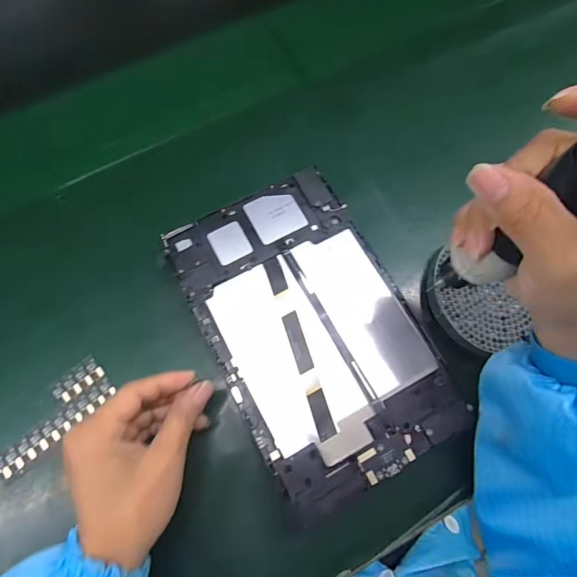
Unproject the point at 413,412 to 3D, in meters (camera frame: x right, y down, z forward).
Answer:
(0.091, 0.090, 0.294)

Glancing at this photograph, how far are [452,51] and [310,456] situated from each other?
1.332ft

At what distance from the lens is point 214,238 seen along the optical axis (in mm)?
334

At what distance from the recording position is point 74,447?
22.7 centimetres

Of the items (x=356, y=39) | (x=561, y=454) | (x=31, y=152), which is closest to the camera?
(x=561, y=454)

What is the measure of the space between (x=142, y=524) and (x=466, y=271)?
23.4cm

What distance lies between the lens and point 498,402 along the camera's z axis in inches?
10.18

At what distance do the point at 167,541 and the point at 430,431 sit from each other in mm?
206

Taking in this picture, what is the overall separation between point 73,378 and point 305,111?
33.8 centimetres

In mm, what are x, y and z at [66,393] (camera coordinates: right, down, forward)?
(-174, 82, 316)

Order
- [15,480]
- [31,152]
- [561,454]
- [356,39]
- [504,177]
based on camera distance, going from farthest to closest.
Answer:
[356,39] > [31,152] > [15,480] > [561,454] > [504,177]

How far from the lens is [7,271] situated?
1.202 feet

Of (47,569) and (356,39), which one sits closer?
(47,569)

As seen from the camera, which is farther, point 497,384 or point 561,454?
point 497,384

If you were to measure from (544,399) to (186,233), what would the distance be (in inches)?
10.74

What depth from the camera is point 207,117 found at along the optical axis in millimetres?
412

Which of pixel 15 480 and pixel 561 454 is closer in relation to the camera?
pixel 561 454

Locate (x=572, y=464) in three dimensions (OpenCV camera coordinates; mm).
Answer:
(150, 93, 213)

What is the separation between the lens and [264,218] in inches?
13.41

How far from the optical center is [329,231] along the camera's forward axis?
13.18 inches

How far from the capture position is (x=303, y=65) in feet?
1.452

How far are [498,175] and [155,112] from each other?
13.73 inches

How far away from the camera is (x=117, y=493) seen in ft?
0.741
